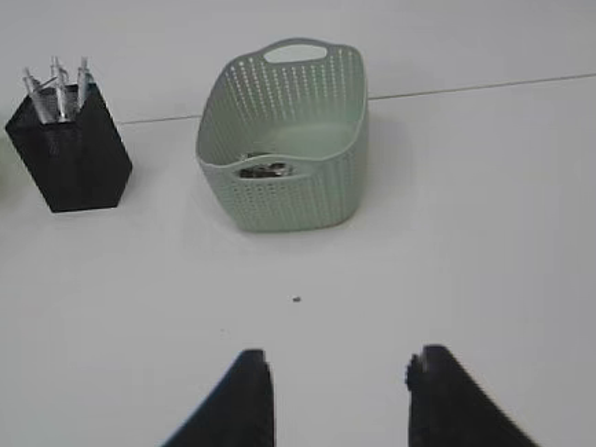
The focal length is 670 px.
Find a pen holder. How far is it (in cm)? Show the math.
Pixel: (76, 161)
Opposite edges: (29, 170), (116, 131)
Size in the image = √((116 − 29)² + (170 − 131)²) = 95 px
Real size ≈ 9.2 cm
Depth = focal length × real size / size in the image = 670 × 9.2 / 95 = 64.9 cm
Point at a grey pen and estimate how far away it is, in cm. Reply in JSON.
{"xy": [33, 87], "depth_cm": 69.0}
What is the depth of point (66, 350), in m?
0.566
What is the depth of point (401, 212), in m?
0.641
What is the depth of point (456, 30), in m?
0.884
